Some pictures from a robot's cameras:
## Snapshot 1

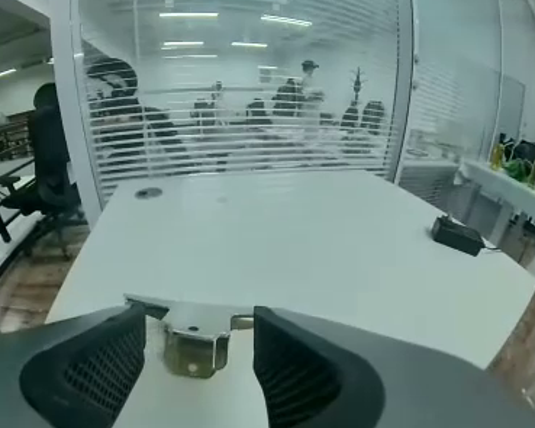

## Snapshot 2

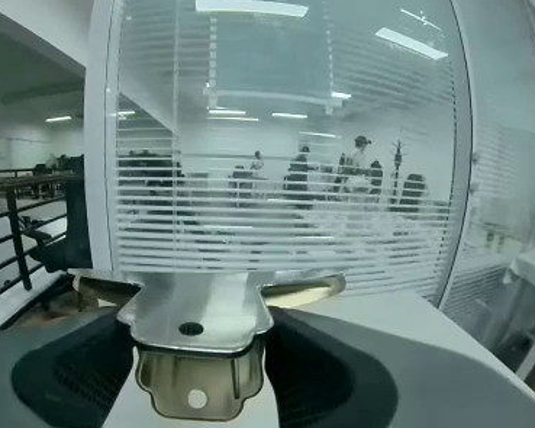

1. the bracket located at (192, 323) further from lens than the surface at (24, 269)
Nope.
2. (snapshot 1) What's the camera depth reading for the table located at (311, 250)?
Looks like 35.6 centimetres.
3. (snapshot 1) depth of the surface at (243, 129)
That's 59.9 centimetres.
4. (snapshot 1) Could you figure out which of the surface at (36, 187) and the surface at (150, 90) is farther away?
It would be the surface at (36, 187).
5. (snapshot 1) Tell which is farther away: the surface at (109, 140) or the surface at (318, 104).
That would be the surface at (318, 104).
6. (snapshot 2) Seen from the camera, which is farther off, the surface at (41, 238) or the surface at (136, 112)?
The surface at (41, 238).
